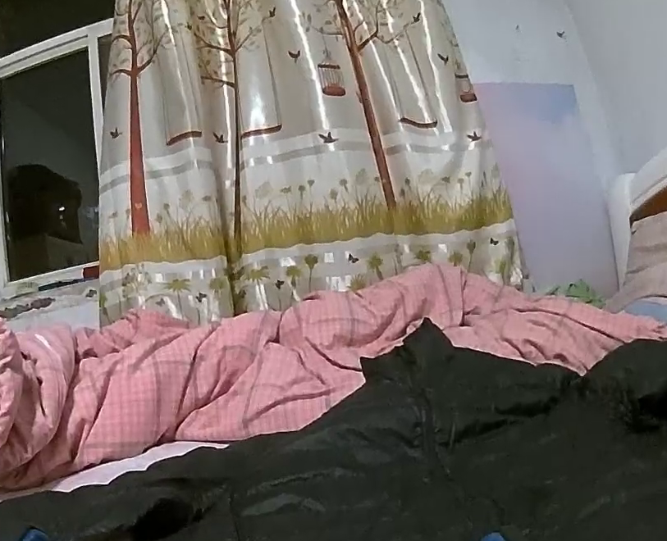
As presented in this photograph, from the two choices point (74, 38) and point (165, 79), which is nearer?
point (165, 79)

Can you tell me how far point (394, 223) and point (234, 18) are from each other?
2.725 ft

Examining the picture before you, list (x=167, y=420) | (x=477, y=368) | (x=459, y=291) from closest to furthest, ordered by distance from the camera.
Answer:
(x=477, y=368), (x=167, y=420), (x=459, y=291)

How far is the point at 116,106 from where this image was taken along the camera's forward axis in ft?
4.394

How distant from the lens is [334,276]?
131.0 cm

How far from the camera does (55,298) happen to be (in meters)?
1.376

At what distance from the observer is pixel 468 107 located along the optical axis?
1475mm

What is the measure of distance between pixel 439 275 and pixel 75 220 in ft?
4.094

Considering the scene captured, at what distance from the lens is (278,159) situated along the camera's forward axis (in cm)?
134.1

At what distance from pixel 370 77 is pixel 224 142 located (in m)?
0.473

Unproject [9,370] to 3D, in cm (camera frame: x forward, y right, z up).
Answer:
(47.6, -36.4, -9.8)

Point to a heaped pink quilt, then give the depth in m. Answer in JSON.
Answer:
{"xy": [100, 393], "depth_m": 0.630}

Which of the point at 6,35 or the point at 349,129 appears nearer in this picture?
the point at 349,129

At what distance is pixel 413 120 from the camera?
4.608 feet

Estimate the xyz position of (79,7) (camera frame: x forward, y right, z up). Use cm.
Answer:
(167.4, -95.3, 113.9)

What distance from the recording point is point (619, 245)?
146.3 cm

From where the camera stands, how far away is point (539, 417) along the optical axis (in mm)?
505

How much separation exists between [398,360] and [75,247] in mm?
1385
